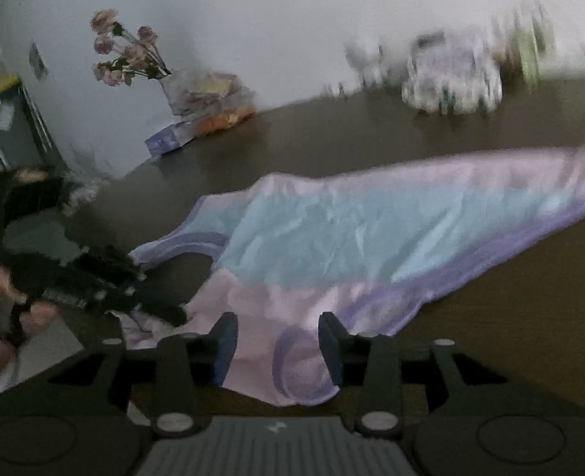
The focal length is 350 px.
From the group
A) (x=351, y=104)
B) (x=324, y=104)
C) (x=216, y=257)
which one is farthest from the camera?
(x=324, y=104)

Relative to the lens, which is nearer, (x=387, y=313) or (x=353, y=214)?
(x=387, y=313)

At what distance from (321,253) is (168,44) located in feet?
3.78

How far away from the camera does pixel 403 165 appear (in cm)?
35.6

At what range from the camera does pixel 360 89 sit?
77.2 centimetres

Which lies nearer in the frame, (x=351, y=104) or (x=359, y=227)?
(x=359, y=227)

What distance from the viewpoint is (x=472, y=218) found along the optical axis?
244 mm

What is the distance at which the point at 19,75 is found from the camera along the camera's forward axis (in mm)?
2256

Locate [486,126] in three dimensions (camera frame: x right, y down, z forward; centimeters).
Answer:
(24.3, -13.8, 37.4)

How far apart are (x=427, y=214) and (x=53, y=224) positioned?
0.33 m

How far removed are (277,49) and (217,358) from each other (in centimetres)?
94.7

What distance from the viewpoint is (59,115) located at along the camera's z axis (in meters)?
2.20

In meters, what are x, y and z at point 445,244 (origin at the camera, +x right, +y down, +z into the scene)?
(0.110, 0.005, 0.236)

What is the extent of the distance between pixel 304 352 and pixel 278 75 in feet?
2.92

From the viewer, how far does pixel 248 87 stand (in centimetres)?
101.1

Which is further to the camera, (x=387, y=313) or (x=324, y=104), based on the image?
(x=324, y=104)

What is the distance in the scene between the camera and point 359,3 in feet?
2.16

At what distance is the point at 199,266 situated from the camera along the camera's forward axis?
0.36m

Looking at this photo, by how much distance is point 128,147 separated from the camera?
1810 millimetres

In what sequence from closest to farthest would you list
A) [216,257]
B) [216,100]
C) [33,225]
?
[33,225], [216,257], [216,100]

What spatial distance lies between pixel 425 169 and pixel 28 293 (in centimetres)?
36.9

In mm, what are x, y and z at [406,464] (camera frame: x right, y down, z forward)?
(17, 33, 42)

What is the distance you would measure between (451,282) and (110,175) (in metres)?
2.48
